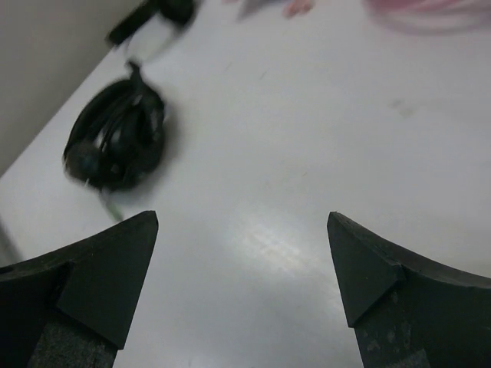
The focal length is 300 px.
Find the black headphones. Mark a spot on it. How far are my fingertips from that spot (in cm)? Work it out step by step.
Where the fingertips would meet: at (240, 220), depth: about 14.9 cm
Black headphones: at (116, 139), depth: about 33.6 cm
Ahead = object depth - fingertip depth = 33.6 - 14.9 = 18.7 cm
Right of the fingertips: about -14.6 cm
Down from the fingertips: about -6.6 cm
Total distance = sqrt(ahead^2 + right^2 + down^2) = sqrt(18.7^2 + (-14.6)^2 + (-6.6)^2) = 24.6 cm
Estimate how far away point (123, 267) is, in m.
0.11
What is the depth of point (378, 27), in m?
0.35
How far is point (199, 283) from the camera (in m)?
0.29
